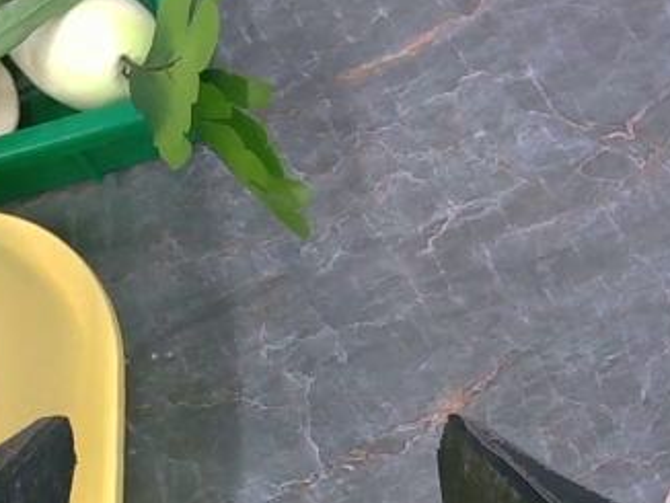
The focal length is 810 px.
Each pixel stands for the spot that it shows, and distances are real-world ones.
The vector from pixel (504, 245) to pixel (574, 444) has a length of 9.3 centimetres.
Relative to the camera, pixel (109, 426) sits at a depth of 27.0 centimetres.
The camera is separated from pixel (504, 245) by 37.3 centimetres.
